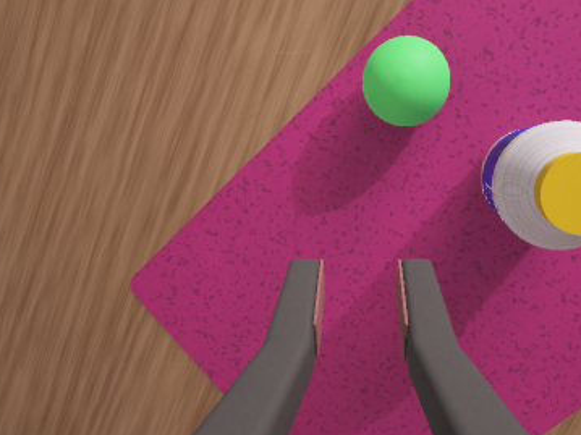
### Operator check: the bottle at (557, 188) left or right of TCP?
Right

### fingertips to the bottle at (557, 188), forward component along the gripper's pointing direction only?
6.9cm

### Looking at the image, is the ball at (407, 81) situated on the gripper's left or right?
Right

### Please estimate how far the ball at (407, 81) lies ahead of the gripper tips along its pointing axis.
15.5cm

